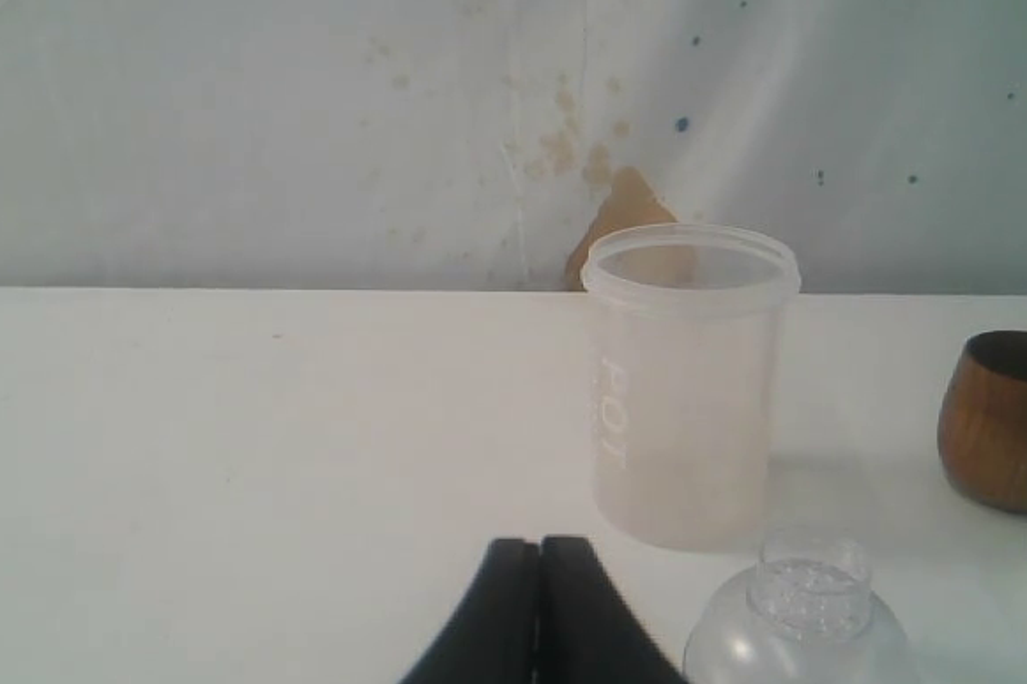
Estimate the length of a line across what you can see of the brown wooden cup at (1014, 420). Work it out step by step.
Physical span ≈ 9.1 cm
Endpoints: (1014, 331), (1014, 513)
Apparent span = 513 - 331 = 182 px
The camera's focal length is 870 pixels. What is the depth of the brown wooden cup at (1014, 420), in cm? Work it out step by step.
Distance = focal length · physical span / apparent span = 870 · 9.1 / 182 = 43.5 cm
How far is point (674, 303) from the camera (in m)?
0.35
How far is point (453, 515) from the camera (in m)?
0.45
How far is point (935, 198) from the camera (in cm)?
68.0
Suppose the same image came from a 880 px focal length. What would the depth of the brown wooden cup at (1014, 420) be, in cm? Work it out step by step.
Distance = focal length · physical span / apparent span = 880 · 9.1 / 182 = 44.0 cm
